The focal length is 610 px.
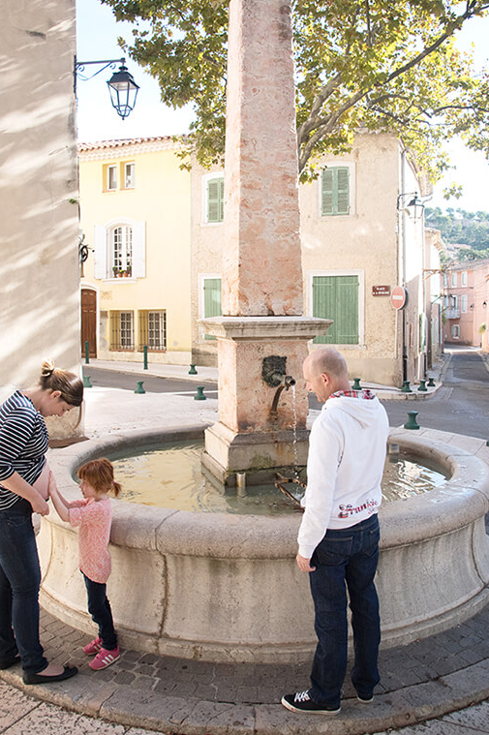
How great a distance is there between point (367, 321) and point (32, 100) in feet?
37.8

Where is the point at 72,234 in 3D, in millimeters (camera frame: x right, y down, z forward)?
(-2411, -1858, 8392)

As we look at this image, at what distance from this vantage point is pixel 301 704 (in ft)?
8.87

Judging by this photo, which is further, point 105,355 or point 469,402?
point 105,355

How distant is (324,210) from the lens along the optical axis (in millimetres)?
17928

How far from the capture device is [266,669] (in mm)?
3018

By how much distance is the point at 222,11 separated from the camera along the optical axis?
10455mm

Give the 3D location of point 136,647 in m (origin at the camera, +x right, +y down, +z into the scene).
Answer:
(-0.57, 1.46, 3.22)

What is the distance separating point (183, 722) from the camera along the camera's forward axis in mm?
2658

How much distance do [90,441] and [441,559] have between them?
3.18 meters

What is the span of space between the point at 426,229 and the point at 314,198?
12.2 metres

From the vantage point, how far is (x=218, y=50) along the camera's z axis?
434 inches

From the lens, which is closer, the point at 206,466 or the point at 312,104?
the point at 206,466

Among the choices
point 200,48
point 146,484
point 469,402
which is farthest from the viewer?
point 469,402

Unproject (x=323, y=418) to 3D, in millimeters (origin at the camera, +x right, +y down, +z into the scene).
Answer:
(327, 210, 2515)

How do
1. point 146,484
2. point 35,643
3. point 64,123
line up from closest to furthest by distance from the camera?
point 35,643, point 146,484, point 64,123

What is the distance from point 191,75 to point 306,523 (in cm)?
1091

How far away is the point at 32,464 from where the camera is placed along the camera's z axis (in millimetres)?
2831

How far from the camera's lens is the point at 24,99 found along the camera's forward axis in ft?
26.6

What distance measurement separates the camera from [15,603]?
2.88 m

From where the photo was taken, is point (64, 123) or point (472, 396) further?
point (472, 396)

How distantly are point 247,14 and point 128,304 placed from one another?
18137 mm

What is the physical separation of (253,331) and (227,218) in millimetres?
1074
